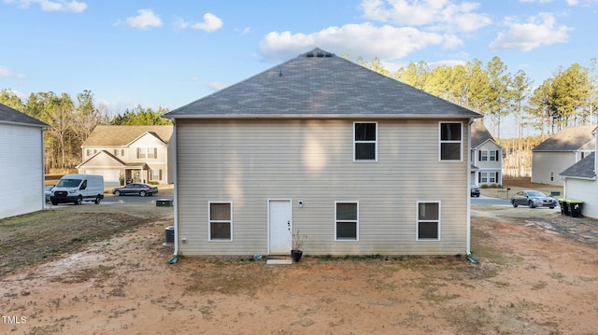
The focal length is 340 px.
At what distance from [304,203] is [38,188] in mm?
18360

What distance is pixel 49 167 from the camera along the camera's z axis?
61.2m

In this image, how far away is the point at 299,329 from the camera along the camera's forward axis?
6.78 m

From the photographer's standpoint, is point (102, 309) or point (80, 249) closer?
point (102, 309)

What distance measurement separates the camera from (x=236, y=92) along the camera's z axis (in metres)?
13.1

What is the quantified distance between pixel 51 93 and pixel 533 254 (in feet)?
280

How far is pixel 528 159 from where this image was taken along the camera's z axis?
65.0 meters

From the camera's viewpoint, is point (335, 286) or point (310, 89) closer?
point (335, 286)

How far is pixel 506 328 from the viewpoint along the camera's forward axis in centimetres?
684

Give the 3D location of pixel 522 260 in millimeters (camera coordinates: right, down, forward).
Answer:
(7588, 3168, 11609)

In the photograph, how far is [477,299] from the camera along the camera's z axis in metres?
8.33

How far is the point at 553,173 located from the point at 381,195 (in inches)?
1678

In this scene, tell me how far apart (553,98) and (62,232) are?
63.3 meters

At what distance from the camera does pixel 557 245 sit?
44.9 ft

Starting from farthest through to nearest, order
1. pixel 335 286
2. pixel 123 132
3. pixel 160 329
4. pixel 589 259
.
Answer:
pixel 123 132
pixel 589 259
pixel 335 286
pixel 160 329

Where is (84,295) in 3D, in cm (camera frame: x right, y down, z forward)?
(-531, 317, 848)

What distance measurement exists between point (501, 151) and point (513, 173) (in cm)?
2462

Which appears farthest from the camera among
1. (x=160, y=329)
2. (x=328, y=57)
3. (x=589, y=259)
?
(x=328, y=57)

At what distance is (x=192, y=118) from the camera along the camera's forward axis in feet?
38.3

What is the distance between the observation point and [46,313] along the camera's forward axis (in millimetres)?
7457

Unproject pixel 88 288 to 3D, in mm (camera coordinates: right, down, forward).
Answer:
(-5490, 3165, 8922)

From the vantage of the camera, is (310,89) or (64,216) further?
(64,216)

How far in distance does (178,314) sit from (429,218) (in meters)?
8.53
